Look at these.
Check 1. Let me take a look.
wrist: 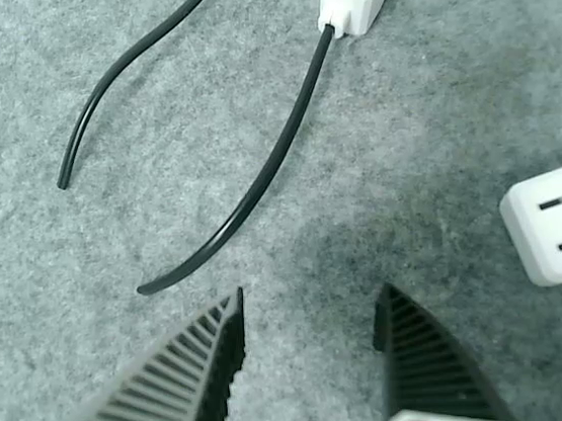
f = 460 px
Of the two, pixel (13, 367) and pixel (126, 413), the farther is pixel (13, 367).
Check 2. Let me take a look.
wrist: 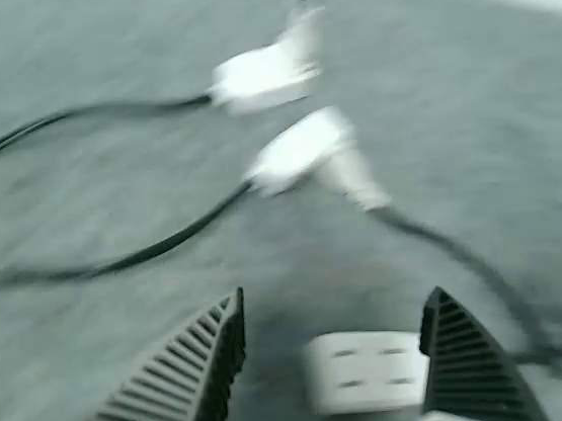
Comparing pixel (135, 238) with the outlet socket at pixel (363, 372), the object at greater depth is pixel (135, 238).
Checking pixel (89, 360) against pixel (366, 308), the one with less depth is pixel (89, 360).
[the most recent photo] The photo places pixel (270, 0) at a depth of 34.4 centimeters.
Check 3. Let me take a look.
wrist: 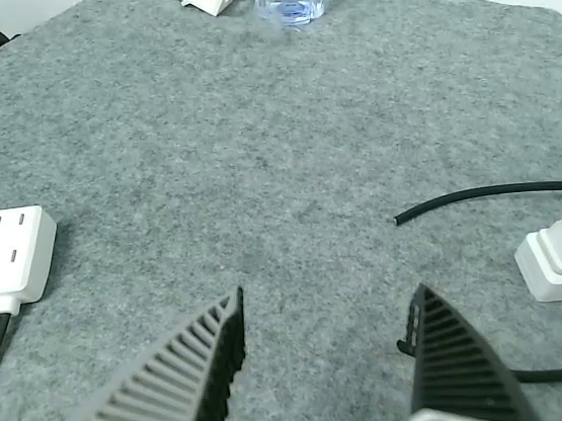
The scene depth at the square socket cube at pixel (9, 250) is 23.0 centimeters.
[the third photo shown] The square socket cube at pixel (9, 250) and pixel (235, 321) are 17.0 centimeters apart.
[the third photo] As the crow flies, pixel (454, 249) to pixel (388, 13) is 25.4 centimeters.
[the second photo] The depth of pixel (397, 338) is 19.1 centimeters.
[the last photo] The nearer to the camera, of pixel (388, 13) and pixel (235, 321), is pixel (235, 321).
